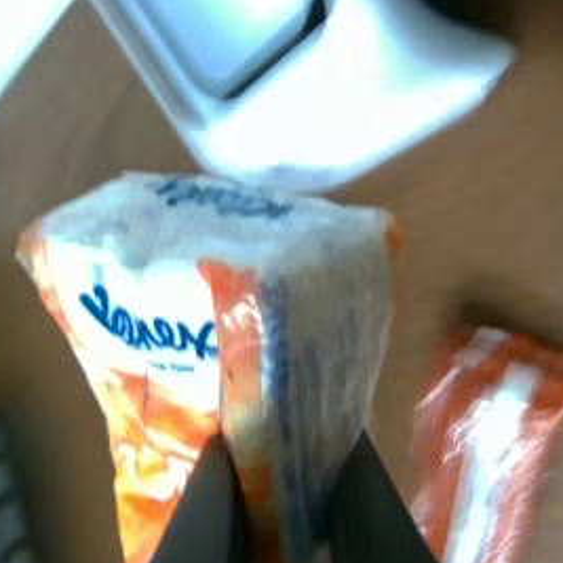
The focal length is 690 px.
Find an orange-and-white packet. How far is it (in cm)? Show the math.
Pixel: (505, 391)
Edge pixels: (416, 439), (538, 487)
Size in the image = √((538 − 416)² + (487 − 439)²) = 131 px
True size ≈ 4.6 cm
Depth = focal length × true size ÷ size in the image = 690 × 4.6 ÷ 131 = 24.2 cm
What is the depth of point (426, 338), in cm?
25.2
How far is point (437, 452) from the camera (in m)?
0.253
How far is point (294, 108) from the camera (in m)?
0.198
